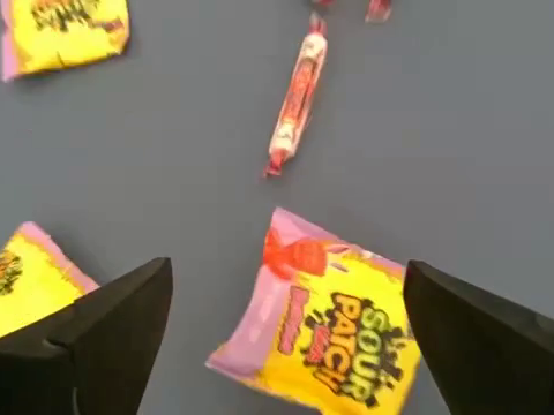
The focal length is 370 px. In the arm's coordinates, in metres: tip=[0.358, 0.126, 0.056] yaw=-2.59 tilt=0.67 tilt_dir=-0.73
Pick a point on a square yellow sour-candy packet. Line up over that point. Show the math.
Square yellow sour-candy packet: pixel (329, 317)
Spot straight below the gripper: (304, 282)
Gap right in the picture: about 0.008 m
Gap up in the picture: about -0.013 m
Picture right, in the arm's axes = (cos(yaw), sin(yaw)) = (cos(-2.59), sin(-2.59)) = (-0.852, -0.524)
Picture up, in the arm's axes = (-sin(yaw), cos(yaw)) = (0.524, -0.852)
Move = gap right * picture right + gap up * picture up = 0.008 * (-0.852, -0.524) + (-0.013) * (0.524, -0.852) = (-0.014, 0.007) m
New position = tip + move = (0.358, 0.126) + (-0.014, 0.007) = (0.344, 0.133) m
Distance to move = sqrt((-0.014)^2 + 0.007^2) = 0.016 m
Lined up before the move (within 0.02 m)? 0.016 < 0.02, so yes
